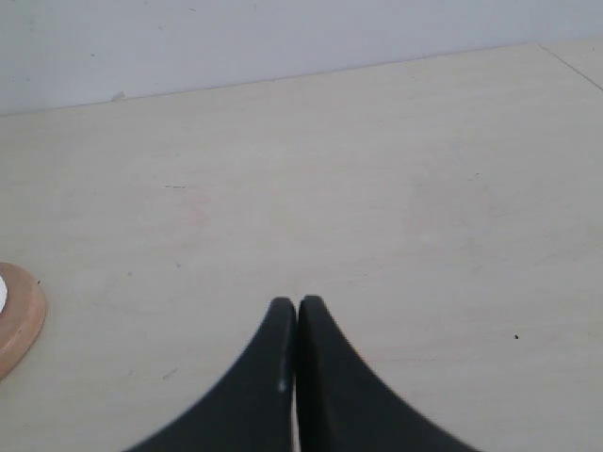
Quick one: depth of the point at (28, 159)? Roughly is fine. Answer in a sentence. The camera is separated from the point at (28, 159) by 55 cm.
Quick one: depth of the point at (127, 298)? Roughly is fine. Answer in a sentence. The camera is separated from the point at (127, 298) by 35 cm.
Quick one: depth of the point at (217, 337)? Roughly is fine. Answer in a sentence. The camera is separated from the point at (217, 337) by 31 cm.
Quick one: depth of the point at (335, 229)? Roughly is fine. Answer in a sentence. The camera is separated from the point at (335, 229) by 39 cm.
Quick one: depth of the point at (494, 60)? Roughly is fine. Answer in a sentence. The camera is separated from the point at (494, 60) by 62 cm.
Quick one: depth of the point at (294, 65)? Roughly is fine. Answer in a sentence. The camera is separated from the point at (294, 65) by 65 cm.
